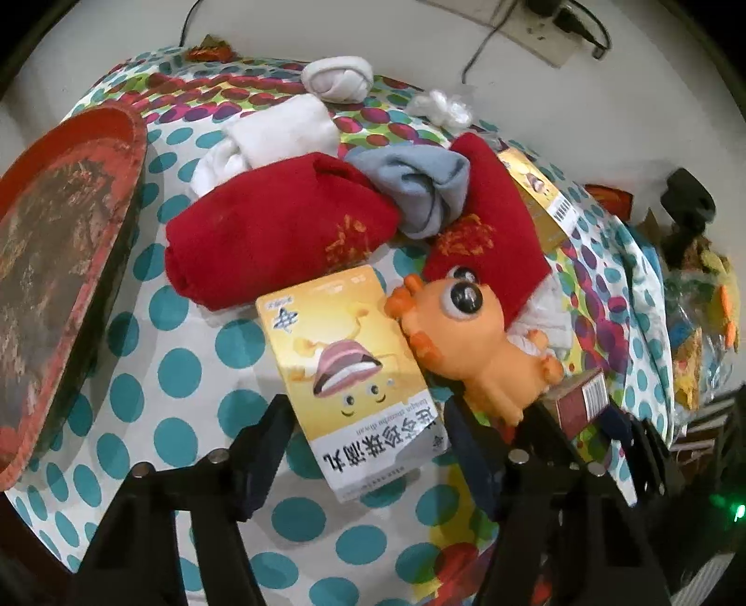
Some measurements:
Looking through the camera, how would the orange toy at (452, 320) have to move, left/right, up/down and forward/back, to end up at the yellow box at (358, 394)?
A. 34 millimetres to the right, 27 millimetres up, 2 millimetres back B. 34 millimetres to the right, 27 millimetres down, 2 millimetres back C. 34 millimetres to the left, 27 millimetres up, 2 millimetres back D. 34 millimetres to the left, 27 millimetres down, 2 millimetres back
D
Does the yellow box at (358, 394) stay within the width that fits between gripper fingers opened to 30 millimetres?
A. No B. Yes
A
